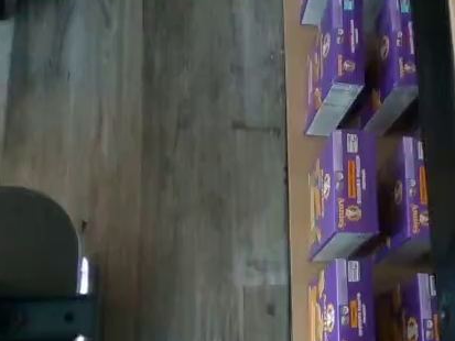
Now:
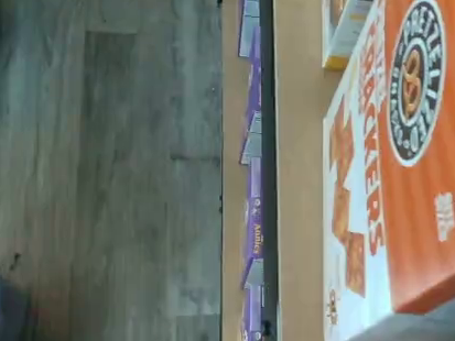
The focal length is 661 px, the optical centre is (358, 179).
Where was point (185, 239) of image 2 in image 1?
[249, 209]
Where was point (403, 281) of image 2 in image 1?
out of view
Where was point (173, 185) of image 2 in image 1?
[235, 154]
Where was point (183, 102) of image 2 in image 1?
[243, 70]
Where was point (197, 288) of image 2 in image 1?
[262, 258]
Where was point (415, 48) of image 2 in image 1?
out of view
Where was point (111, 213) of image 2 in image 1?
[176, 182]
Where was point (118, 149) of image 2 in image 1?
[180, 117]
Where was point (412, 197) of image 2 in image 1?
out of view
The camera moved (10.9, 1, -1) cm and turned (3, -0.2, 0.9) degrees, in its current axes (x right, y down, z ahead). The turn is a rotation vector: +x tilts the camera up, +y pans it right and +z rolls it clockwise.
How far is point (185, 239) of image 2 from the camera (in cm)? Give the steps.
Same point in image 1: (249, 209)
Lens distortion: small
Corrected for the turn = (249, 209) rotated by (-3, 0.2, -0.9) degrees = (252, 245)
Parallax in x = 252 - 185 = 67 px
Pixels from centre = 252 - 358 = -106 px
Depth = (focal length * move right - pixels from centre * move ahead) / parallax = (661 * 10.9 - (-106) * (-1)) / 67 = (7204.9 - 106) / 67 = 7098.9 / 67 = 106.0 cm
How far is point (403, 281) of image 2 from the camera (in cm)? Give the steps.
Same point in image 1: out of view, so can't triangulate
Estimated depth: about 22.1 cm
